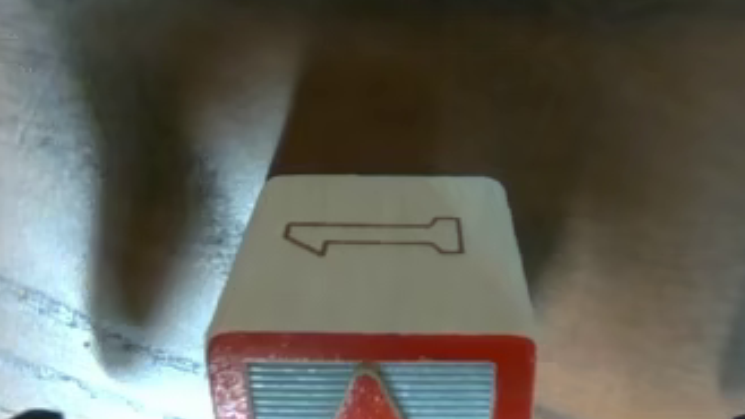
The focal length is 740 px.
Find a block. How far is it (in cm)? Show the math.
Pixel: (372, 340)
Edge pixels: (209, 365), (533, 365)
Span in pixels = 533 - 209 = 324 px
True span ~ 2.9 cm
Distance = focal length * true span / span in pixels = 740 * 2.9 / 324 = 6.6 cm
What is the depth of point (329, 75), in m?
0.08
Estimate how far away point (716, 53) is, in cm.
8.1
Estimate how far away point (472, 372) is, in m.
0.07
